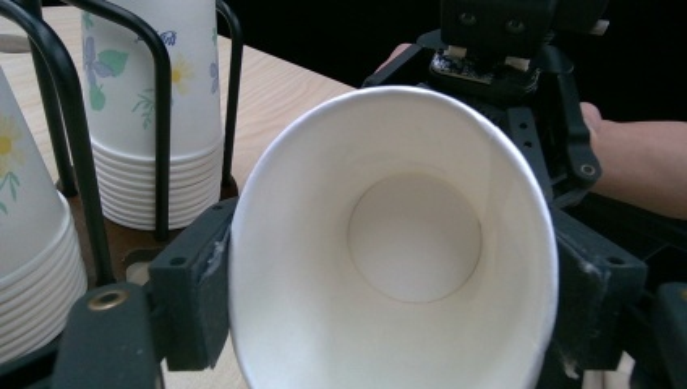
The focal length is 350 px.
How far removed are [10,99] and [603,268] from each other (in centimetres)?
16.1

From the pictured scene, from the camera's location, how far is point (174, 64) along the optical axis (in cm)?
15.8

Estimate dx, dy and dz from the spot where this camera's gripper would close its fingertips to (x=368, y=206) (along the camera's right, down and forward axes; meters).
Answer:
(-0.001, -0.004, 0.003)

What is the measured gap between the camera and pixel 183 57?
0.523ft

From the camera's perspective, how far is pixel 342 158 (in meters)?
0.09

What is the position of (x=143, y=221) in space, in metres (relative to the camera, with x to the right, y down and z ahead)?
(-0.114, 0.015, 0.199)

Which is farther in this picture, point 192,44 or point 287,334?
point 192,44

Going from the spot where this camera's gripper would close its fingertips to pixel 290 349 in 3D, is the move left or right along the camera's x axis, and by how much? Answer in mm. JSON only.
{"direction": "left", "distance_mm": 22}

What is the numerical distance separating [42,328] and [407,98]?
0.550 ft

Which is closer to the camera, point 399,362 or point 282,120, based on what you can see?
point 399,362

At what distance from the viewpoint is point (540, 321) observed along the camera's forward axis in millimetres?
66

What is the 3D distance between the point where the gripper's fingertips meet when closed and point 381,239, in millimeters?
10

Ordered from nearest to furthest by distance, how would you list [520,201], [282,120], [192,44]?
1. [520,201]
2. [192,44]
3. [282,120]

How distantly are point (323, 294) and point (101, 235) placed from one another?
0.377ft

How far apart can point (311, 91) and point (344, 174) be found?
0.41m

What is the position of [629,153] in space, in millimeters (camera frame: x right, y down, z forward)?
(213, -31, 260)

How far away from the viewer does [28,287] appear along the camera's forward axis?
0.13 meters

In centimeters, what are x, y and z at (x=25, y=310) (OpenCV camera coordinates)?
(-11.8, 4.3, 12.9)

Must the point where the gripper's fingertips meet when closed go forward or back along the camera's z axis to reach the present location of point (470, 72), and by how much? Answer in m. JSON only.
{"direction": "forward", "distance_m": 0.046}

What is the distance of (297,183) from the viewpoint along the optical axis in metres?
0.09

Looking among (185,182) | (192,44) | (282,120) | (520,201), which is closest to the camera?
(520,201)

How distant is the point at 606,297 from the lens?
0.06 m

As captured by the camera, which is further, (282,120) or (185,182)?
(282,120)

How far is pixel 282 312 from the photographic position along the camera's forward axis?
0.09 meters

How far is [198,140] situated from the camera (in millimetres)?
187

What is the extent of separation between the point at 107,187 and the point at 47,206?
6.3cm

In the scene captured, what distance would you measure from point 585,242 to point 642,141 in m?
0.26
